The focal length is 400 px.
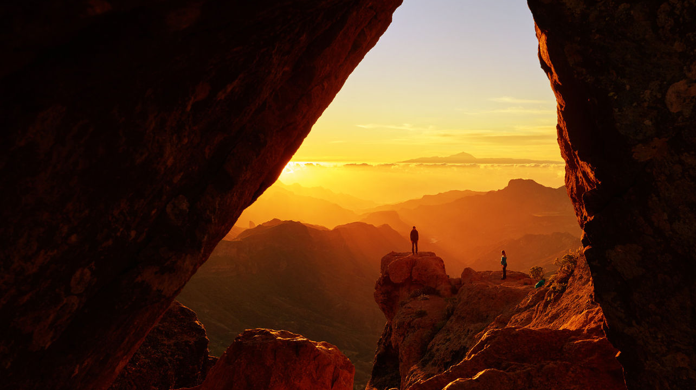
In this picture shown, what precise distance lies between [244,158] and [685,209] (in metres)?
10.2

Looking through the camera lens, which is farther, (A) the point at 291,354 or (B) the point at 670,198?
(A) the point at 291,354

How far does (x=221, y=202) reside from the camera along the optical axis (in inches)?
434

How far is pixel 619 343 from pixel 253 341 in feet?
42.6

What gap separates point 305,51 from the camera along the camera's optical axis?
1206cm

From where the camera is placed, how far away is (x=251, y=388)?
1507 centimetres

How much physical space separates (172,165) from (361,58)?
8.24 metres

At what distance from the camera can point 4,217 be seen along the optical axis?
7165 millimetres

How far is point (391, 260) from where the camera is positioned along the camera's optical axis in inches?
1571

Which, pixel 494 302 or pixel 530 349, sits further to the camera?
pixel 494 302

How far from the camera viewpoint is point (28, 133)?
6.98 metres

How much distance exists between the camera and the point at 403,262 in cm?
3554

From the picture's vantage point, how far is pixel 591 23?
314 inches

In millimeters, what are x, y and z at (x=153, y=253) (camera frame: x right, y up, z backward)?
(-4707, -1419, -9825)

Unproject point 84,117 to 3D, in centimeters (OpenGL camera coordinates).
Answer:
(-485, 142, -757)

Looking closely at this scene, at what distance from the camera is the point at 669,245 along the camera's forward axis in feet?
24.3

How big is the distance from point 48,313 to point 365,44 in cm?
1178

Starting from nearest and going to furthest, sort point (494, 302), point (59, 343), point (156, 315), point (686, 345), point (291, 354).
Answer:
1. point (686, 345)
2. point (59, 343)
3. point (156, 315)
4. point (291, 354)
5. point (494, 302)

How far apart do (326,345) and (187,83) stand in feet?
43.0

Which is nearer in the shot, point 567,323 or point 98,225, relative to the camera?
point 98,225

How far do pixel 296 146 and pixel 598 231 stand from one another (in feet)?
33.9

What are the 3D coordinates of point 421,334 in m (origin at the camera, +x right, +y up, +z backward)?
(4.30, -8.11, -23.02)

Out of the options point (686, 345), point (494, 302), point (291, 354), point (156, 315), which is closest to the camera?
point (686, 345)
